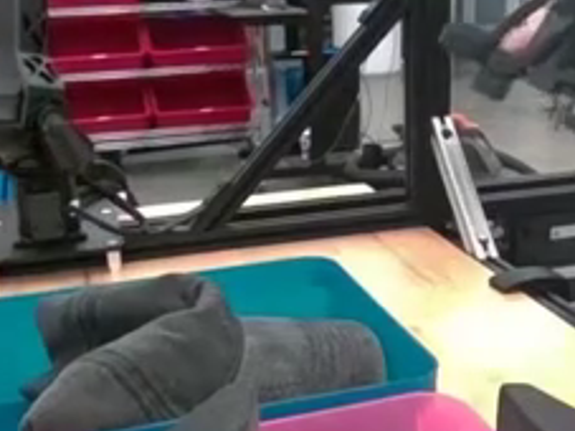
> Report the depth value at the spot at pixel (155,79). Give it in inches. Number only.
190.5
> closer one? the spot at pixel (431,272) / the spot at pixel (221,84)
spot at pixel (431,272)
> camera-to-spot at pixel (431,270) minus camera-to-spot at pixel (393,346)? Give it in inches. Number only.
11.3
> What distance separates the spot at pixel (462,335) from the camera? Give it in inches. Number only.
22.8
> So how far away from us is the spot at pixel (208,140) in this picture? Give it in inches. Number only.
191.1
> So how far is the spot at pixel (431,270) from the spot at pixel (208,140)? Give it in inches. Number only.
165.5
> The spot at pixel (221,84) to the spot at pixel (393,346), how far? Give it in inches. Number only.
177.8
